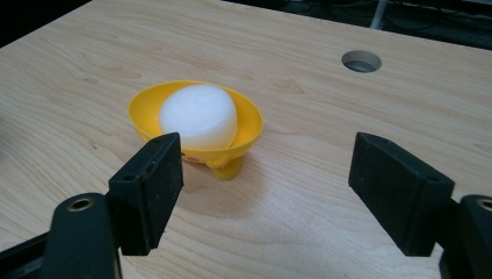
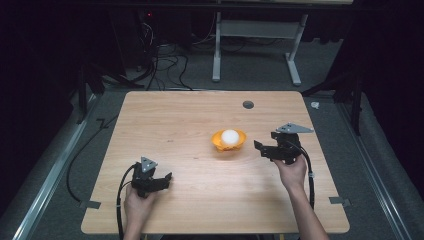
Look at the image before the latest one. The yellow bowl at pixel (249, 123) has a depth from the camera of nine inches.
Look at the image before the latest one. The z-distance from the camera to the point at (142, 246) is three inches.
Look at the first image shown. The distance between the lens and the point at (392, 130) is ten inches.
